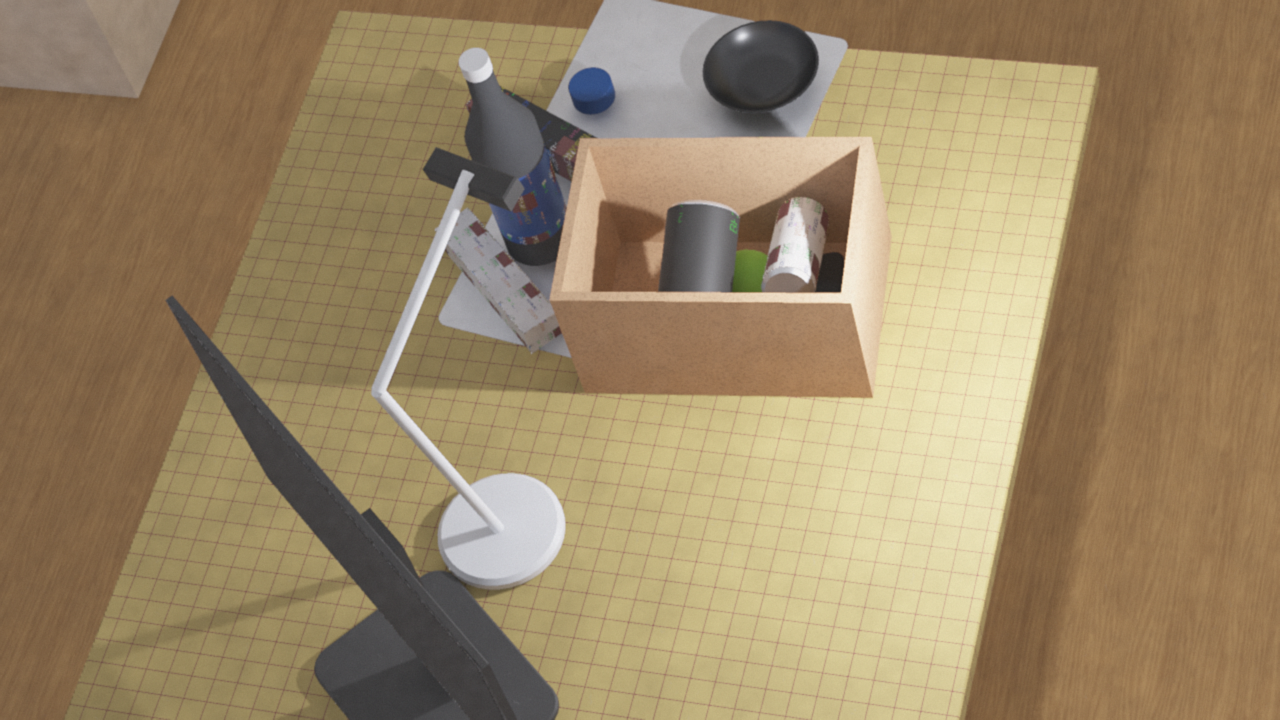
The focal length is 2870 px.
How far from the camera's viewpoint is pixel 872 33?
432.1 cm

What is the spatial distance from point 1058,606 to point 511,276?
1.067 m

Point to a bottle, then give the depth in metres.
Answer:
(516, 154), 2.912 metres

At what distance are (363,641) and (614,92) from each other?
0.706m

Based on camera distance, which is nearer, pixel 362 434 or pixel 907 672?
pixel 907 672

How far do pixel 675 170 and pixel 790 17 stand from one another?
4.872 ft

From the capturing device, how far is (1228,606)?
3.683 meters

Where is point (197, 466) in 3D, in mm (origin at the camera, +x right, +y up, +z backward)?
(-463, -111, -3005)

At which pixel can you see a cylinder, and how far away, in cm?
[591, 90], 315.3 cm

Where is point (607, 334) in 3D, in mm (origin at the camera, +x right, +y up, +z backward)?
(-32, 25, -2860)

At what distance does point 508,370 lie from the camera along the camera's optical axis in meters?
2.997

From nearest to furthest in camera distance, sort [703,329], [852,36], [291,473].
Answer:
[291,473] < [703,329] < [852,36]

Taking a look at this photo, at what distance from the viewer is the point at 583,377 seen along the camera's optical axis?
2.935m

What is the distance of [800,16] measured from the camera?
4367 millimetres

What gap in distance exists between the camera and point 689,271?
2.852 meters

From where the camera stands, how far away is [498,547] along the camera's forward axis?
9.374 feet

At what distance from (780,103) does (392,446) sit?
22.32 inches

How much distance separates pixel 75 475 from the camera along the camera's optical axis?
415.1 centimetres

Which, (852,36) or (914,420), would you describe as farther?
(852,36)
